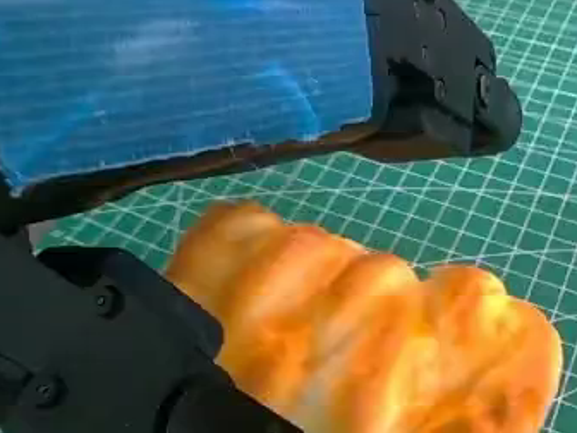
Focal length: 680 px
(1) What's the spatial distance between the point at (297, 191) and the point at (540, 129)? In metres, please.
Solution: roughly 0.098 m
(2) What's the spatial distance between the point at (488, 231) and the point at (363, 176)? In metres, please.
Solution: roughly 0.053 m
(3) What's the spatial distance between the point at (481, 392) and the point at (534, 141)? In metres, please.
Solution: roughly 0.135 m
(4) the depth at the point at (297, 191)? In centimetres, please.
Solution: roughly 25.3 cm
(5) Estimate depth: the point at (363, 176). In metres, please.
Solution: roughly 0.254 m
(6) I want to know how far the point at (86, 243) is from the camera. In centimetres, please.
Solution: roughly 25.3 cm
